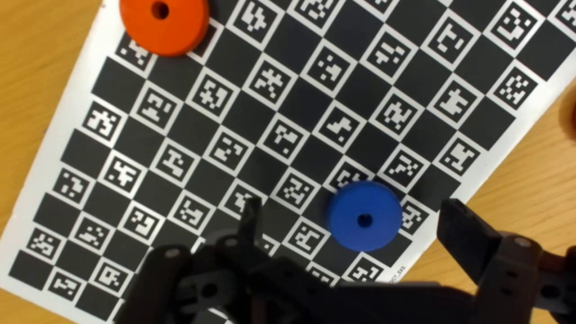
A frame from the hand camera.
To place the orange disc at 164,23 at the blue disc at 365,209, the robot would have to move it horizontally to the right in the image.
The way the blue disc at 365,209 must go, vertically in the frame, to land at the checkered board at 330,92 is up.
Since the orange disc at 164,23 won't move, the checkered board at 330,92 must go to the left in the image to meet it.
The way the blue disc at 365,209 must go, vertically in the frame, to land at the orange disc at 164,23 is up.
